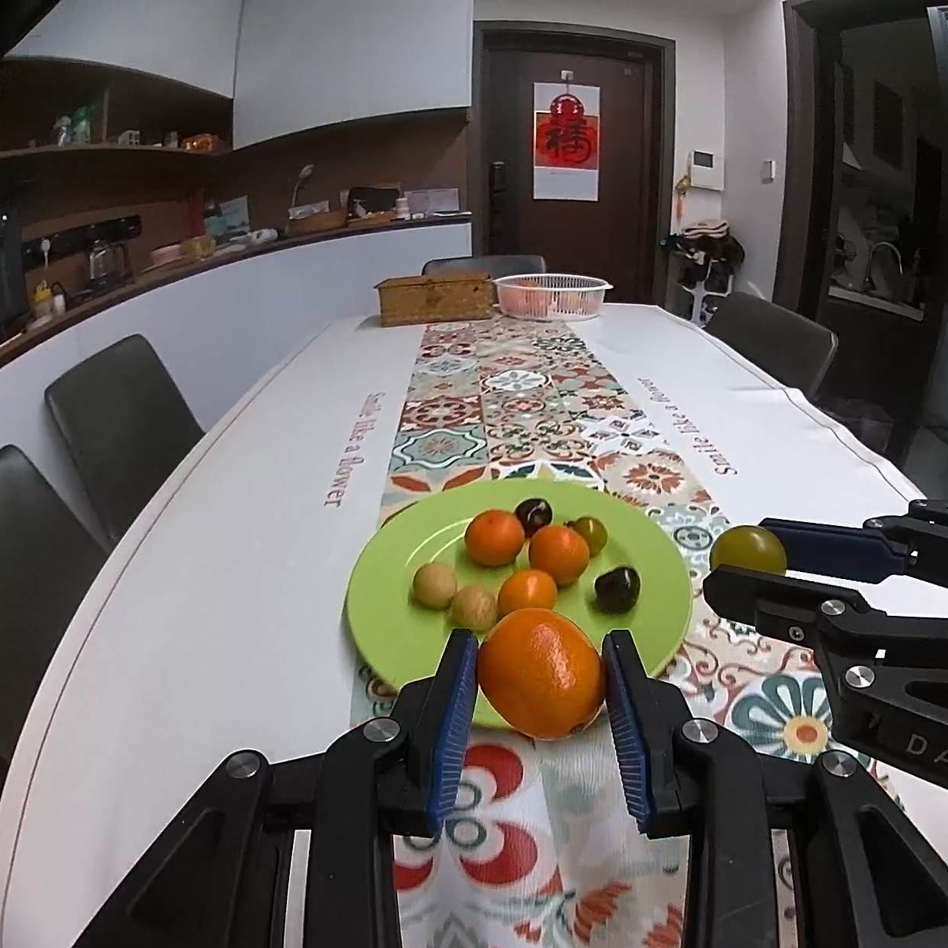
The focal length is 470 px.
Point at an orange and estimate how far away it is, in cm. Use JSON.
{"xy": [542, 673], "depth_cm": 10.3}
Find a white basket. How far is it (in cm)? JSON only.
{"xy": [553, 297], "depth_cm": 92.0}
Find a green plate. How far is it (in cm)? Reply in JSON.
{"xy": [392, 570], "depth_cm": 31.1}
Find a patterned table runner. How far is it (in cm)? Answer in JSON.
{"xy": [523, 400], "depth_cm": 58.6}
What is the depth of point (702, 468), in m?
0.46
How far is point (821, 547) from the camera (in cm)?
14.2
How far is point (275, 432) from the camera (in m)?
0.53
